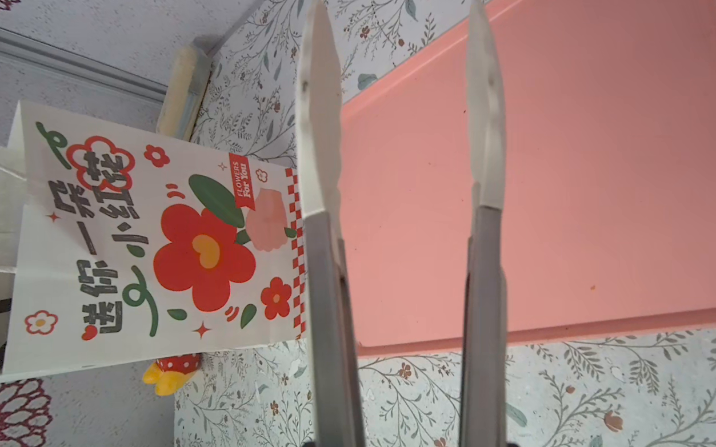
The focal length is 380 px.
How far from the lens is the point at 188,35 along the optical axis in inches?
30.86

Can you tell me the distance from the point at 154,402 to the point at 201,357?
21.5 cm

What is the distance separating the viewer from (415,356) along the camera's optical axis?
0.368 metres

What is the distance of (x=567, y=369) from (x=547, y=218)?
0.108 metres

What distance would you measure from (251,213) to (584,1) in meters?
0.376

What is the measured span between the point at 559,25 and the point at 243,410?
0.608 meters

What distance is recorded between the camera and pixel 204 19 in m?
0.746

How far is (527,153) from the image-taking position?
0.298m

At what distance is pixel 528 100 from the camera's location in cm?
30.2

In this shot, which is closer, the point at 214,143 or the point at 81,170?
the point at 81,170

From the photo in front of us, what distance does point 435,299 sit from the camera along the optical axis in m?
0.353

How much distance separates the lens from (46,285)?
0.320 metres

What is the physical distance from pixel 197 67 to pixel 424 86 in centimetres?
51.1

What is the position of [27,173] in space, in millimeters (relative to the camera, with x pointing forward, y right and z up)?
(327, -242, 33)

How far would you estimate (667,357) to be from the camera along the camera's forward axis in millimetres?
218

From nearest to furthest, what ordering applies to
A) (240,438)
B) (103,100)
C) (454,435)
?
(454,435) < (240,438) < (103,100)

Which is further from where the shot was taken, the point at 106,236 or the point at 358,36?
the point at 358,36

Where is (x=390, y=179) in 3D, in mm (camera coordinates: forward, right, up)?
(408, 37, 43)

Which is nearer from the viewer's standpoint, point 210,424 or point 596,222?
point 596,222

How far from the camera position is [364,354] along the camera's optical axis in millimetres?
416

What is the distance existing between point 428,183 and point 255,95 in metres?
0.380

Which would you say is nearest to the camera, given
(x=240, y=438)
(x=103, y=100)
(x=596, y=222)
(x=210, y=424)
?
(x=596, y=222)

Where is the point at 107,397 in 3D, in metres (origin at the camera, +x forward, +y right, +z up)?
(0.778, -0.462, -0.310)
